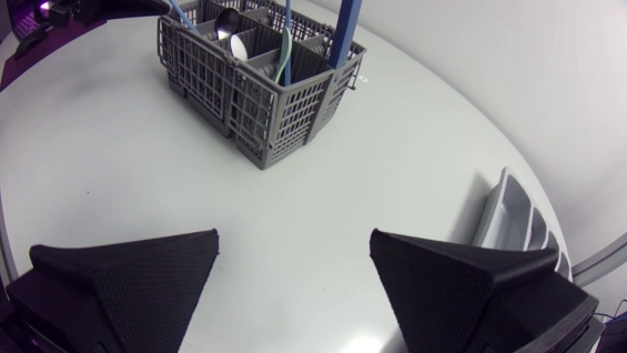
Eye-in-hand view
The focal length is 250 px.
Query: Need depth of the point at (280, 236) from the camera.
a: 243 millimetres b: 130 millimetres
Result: a: 243 millimetres
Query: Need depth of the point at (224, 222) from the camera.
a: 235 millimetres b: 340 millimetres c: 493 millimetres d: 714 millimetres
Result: a: 235 millimetres
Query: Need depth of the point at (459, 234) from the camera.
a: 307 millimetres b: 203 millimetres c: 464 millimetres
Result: a: 307 millimetres
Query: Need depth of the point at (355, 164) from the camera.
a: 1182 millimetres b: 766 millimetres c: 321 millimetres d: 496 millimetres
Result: c: 321 millimetres
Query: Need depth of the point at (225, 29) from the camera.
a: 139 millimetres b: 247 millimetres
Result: b: 247 millimetres
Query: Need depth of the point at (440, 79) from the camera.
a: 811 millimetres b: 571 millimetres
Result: b: 571 millimetres
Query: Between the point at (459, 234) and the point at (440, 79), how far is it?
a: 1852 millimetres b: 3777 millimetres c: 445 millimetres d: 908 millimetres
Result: c: 445 millimetres
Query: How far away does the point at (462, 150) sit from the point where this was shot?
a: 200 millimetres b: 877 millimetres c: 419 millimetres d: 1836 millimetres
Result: c: 419 millimetres
